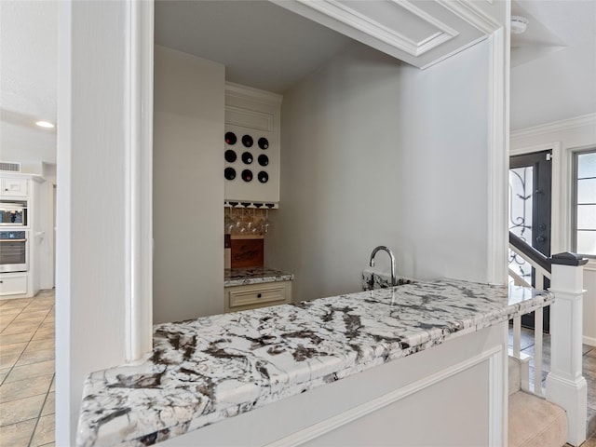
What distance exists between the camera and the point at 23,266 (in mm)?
5430

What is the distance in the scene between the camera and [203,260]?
90.0 inches

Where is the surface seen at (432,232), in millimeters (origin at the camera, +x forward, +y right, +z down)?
(1508, 653, 43)

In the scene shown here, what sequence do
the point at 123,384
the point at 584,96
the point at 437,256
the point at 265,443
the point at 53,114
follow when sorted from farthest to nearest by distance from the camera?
the point at 53,114, the point at 584,96, the point at 437,256, the point at 265,443, the point at 123,384

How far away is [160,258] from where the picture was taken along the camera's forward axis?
83.4 inches

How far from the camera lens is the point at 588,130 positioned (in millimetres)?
3076

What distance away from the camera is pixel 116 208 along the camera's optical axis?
1.93 feet

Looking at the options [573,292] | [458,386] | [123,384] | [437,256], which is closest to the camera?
[123,384]

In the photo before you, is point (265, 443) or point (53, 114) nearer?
point (265, 443)

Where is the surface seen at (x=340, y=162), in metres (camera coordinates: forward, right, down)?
(2.25, 0.31, -0.44)

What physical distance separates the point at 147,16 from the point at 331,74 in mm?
1966

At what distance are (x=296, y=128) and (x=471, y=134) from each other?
67.8 inches

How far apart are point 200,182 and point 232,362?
1.88 metres

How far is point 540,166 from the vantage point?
3.48m

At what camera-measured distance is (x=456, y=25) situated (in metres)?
1.20

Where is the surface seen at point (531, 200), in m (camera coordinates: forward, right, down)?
(3.59, 2.70, -0.26)

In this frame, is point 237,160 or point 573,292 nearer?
point 573,292

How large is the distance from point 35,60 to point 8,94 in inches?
41.4

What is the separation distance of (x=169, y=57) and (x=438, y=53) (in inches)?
70.4

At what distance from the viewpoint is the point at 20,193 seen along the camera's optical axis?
536 centimetres

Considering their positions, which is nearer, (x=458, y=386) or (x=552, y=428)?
(x=458, y=386)

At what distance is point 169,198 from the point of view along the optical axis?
85.1 inches

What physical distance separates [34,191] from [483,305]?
705 centimetres
